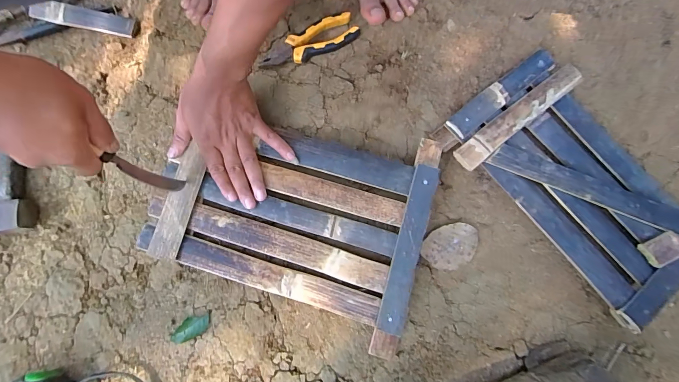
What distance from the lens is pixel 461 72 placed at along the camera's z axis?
550 millimetres

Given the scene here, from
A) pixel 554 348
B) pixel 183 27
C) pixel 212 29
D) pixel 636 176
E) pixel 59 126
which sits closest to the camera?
pixel 59 126

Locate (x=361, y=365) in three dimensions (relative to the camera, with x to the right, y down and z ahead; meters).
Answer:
(0.027, 0.221, 0.442)

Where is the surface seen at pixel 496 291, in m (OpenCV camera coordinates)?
(0.208, 0.133, 0.464)

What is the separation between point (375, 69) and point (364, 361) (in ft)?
1.324

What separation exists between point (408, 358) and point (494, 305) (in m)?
0.132

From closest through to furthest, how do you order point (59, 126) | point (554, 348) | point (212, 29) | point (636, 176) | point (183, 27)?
point (59, 126) < point (212, 29) < point (554, 348) < point (636, 176) < point (183, 27)

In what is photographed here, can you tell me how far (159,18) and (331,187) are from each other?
15.27 inches

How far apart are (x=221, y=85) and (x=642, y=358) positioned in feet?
2.096

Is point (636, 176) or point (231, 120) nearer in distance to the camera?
point (231, 120)

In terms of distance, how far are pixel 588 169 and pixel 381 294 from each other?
327 millimetres

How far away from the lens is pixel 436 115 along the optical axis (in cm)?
51.4

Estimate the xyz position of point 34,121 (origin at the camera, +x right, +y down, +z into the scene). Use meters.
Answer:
(-0.224, -0.051, 0.258)

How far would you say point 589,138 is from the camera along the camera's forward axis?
0.504 meters

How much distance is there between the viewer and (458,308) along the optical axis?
0.459 metres

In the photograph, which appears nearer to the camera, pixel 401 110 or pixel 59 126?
pixel 59 126

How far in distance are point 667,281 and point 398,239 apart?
0.358 metres

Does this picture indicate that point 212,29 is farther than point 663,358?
No

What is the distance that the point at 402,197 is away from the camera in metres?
0.466

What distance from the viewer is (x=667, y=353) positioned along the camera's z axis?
45.8 cm

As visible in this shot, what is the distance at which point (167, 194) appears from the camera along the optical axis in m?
0.456

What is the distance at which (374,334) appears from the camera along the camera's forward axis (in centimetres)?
43.5

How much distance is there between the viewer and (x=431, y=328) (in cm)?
45.4
